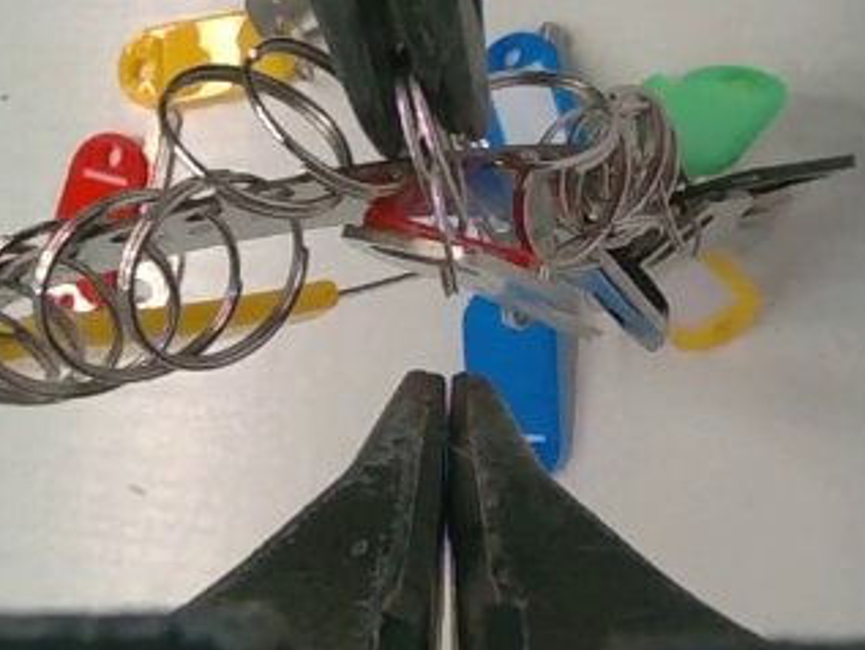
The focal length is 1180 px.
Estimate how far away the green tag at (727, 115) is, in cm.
27.5
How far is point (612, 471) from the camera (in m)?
0.274
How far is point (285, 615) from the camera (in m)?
0.078
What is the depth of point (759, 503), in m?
0.266
